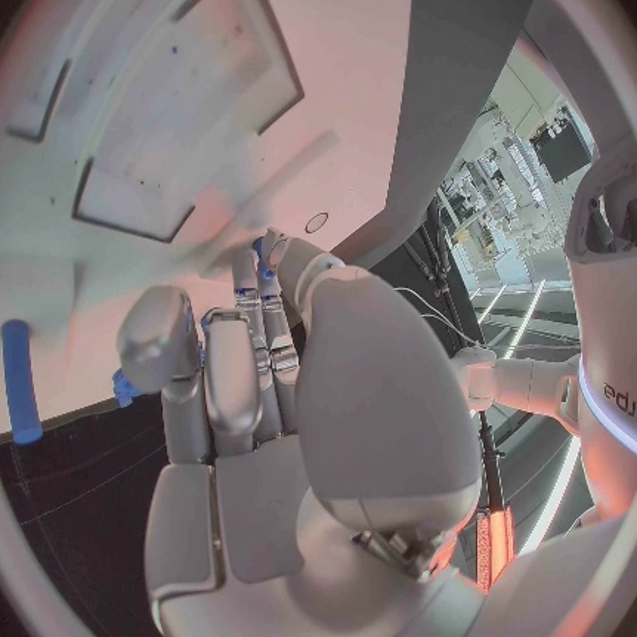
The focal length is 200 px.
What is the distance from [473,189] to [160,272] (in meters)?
3.95

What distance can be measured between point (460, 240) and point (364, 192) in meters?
3.65

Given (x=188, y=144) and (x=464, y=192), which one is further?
(x=464, y=192)

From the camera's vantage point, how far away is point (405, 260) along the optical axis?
0.66 metres

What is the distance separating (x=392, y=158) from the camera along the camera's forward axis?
0.489 ft

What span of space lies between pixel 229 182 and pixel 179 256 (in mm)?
48

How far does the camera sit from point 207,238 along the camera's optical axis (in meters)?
0.10

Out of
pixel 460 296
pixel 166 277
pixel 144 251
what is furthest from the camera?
pixel 460 296

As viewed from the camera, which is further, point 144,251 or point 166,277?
point 166,277

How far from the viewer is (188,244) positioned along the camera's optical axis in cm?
9.5

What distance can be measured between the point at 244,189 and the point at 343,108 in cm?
6.1

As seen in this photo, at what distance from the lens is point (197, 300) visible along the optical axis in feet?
0.48

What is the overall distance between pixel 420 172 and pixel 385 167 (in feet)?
0.30

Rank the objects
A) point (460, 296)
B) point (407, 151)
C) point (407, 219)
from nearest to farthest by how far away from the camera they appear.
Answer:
point (407, 151), point (407, 219), point (460, 296)

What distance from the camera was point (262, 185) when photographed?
0.09 meters

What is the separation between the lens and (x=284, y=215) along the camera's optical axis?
127 mm

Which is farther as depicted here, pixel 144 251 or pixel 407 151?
pixel 407 151

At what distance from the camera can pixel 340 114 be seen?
0.08 m

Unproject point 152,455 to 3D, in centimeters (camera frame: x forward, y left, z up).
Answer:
(52.1, 60.2, -40.5)

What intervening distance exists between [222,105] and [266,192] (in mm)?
61

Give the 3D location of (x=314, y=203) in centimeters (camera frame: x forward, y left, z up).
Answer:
(13.8, 0.3, 6.8)

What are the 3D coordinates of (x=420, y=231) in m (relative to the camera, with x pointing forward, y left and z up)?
(0.669, -0.382, 0.260)

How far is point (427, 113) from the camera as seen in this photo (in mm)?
114
